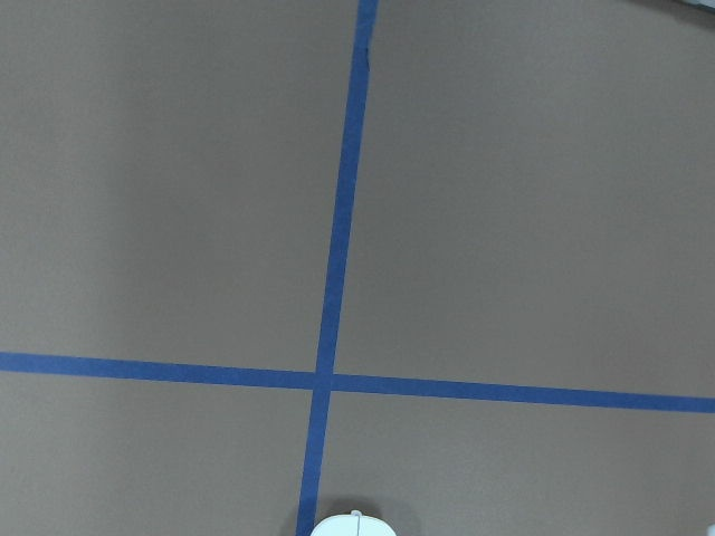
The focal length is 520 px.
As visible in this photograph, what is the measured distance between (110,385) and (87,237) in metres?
0.078

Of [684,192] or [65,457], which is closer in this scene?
[65,457]

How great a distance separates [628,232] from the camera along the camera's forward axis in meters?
0.306

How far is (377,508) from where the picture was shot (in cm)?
30.3

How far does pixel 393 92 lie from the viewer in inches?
10.77

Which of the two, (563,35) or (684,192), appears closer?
(563,35)

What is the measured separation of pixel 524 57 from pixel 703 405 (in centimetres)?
24.6

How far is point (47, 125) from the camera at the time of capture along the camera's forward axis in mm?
249

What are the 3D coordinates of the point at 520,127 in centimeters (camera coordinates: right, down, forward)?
(9.0, -7.9, 28.7)

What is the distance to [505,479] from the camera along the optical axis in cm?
31.4

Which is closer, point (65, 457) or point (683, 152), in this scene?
point (65, 457)

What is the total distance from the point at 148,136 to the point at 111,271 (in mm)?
71

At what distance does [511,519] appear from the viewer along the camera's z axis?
0.318 metres

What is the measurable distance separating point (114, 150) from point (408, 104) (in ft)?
0.496

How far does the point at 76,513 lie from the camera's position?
27.6 cm

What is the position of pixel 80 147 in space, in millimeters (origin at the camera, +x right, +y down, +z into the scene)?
(-135, -60, 253)

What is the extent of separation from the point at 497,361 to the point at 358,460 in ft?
0.326

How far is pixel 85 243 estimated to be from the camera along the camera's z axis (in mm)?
259

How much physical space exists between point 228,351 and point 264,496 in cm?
8.7

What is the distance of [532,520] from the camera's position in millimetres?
321

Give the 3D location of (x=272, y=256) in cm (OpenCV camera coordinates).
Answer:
(-4.5, -0.7, 27.5)

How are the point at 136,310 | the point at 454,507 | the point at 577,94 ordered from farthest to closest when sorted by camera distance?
the point at 454,507, the point at 577,94, the point at 136,310

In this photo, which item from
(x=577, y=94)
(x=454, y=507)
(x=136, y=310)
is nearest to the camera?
(x=136, y=310)
